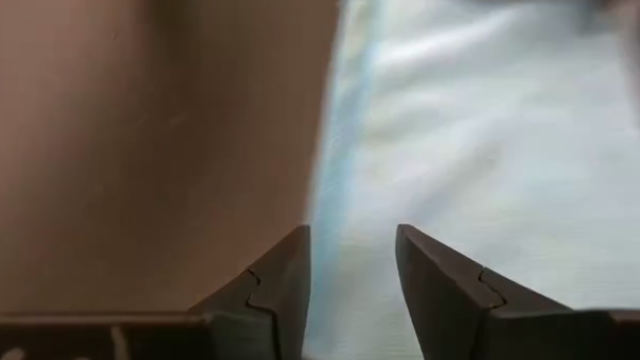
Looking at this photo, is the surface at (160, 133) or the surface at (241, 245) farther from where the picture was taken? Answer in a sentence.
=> The surface at (160, 133) lies farther out.
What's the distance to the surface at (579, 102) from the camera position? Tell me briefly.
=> Approximately 176 mm.
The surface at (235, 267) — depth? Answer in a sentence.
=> I'd estimate 143 mm.
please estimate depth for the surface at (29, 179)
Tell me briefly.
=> About 163 mm from the camera.
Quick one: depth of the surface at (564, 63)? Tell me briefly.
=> 187 mm, roughly.
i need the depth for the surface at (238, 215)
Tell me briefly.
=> 154 mm or so.
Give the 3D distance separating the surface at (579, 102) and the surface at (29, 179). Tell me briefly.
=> Estimated: 279 mm.
